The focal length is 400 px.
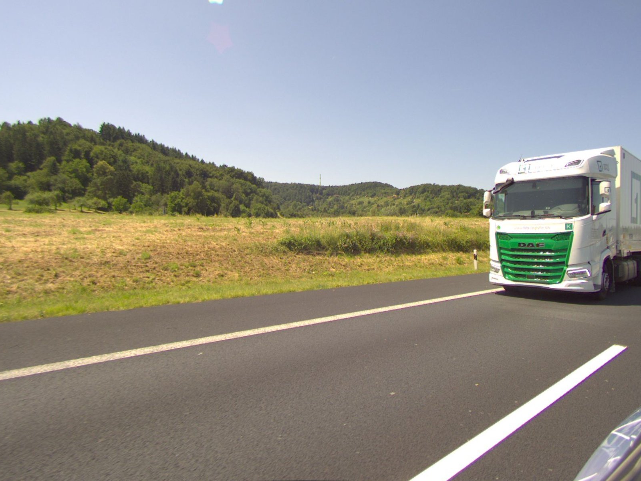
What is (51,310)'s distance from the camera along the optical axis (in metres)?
7.40

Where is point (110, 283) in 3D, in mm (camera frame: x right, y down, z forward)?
(-5937, 1189, 11044)

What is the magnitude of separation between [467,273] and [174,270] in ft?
40.7

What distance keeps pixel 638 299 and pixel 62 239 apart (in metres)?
17.4

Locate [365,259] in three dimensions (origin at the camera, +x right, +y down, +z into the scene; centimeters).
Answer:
(212, 85, 1907)

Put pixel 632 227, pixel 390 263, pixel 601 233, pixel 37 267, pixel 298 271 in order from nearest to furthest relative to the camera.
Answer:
pixel 601 233
pixel 37 267
pixel 632 227
pixel 298 271
pixel 390 263

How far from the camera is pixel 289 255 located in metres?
16.7

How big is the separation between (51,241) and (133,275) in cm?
366

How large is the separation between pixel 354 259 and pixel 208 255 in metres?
7.07

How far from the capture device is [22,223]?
15543 millimetres

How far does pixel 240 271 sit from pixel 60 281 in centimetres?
550

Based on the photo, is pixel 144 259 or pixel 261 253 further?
pixel 261 253

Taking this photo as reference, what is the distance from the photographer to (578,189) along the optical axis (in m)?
11.9

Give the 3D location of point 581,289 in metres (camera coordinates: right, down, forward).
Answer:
(6.16, 1.12, 9.67)

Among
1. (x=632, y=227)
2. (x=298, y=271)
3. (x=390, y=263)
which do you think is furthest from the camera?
(x=390, y=263)

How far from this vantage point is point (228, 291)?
10.3 metres

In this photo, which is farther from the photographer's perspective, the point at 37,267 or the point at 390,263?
the point at 390,263

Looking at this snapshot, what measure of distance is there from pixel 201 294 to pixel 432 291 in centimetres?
623

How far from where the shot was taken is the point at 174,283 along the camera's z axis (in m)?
12.0

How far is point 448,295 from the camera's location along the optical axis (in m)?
10.6

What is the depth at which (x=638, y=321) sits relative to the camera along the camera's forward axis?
24.4 ft

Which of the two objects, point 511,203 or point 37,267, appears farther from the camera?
point 511,203

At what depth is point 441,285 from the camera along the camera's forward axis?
12875 mm
